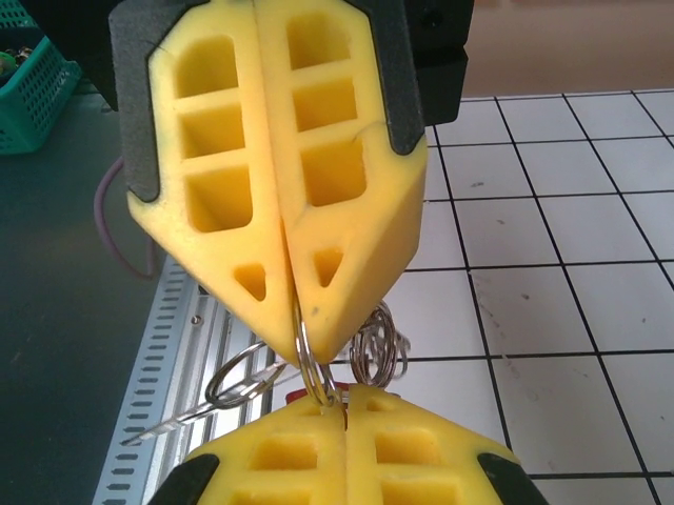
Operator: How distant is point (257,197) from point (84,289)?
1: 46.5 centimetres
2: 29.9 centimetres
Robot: 1
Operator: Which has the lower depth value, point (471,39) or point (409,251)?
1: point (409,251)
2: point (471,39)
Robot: 1
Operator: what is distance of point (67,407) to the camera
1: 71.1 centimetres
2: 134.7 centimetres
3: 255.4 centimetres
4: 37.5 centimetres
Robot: 4
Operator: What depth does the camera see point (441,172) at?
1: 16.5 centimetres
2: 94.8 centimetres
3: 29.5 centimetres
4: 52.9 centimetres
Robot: 4
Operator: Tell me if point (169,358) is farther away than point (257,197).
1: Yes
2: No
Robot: 1
